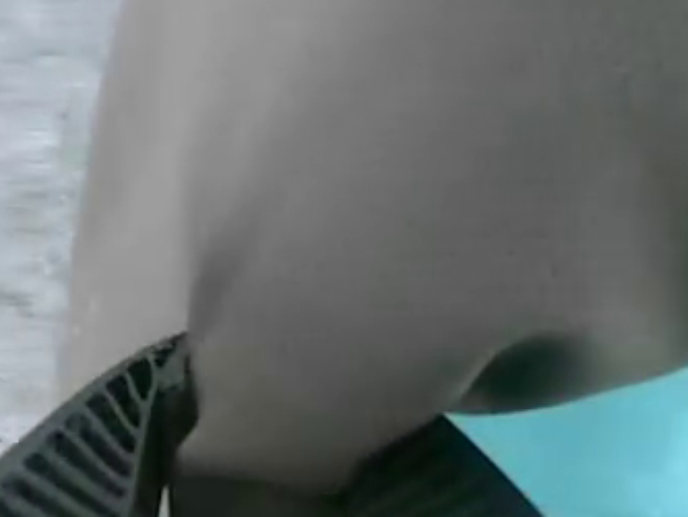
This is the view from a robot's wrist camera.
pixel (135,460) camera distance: 10.5 cm
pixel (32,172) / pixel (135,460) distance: 19.0 cm
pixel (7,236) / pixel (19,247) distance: 0.5 cm
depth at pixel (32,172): 27.5 cm
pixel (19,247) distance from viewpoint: 27.7 cm
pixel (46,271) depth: 27.8 cm
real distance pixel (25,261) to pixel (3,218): 1.5 cm
